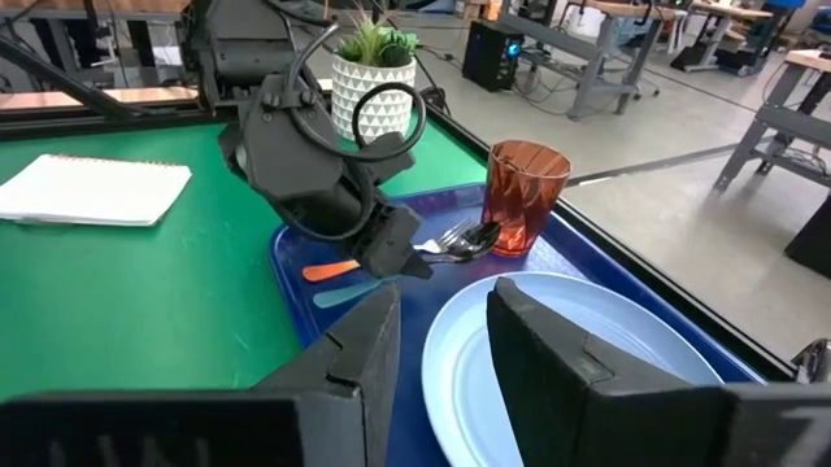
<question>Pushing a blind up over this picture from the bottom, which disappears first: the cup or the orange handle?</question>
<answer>The orange handle</answer>
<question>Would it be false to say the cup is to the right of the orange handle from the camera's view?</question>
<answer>No</answer>
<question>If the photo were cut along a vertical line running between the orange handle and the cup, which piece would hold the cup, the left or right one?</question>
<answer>Right</answer>
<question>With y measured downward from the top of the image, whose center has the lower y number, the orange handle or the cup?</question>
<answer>The cup</answer>
